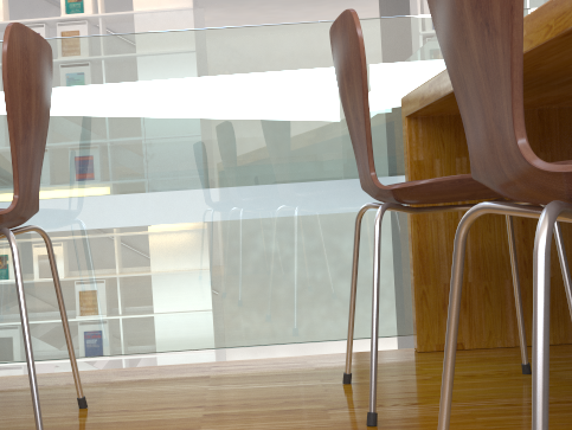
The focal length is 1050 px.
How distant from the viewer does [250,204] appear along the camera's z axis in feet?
8.29

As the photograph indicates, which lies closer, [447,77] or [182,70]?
[447,77]

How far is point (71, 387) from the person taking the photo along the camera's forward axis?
7.42 feet

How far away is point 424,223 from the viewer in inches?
99.1

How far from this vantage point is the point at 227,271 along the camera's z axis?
8.27 feet

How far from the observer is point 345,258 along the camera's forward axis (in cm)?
256

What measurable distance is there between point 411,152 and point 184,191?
543 millimetres

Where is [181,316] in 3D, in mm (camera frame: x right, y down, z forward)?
(-250, 245, 2509)

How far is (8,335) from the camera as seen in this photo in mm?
2458

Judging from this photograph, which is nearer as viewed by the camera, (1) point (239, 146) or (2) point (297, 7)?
(1) point (239, 146)

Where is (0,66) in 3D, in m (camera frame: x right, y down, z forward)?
(-0.68, -0.35, 2.45)

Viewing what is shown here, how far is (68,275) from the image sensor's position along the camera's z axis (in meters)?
2.47

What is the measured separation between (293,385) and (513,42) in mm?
1405

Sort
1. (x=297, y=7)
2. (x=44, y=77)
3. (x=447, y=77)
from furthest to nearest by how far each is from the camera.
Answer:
(x=297, y=7) → (x=447, y=77) → (x=44, y=77)

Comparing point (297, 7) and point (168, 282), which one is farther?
point (297, 7)

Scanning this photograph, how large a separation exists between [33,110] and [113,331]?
86 cm

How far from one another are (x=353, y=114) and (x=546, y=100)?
0.62 meters

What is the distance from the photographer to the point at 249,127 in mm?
2527

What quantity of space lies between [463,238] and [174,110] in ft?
4.86

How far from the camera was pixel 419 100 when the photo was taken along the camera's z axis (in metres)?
2.30

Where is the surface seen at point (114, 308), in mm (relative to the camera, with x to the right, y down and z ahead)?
(-412, 224, 2489)

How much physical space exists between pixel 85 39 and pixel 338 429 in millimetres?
1210

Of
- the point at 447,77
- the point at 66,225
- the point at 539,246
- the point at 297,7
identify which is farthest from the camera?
the point at 297,7
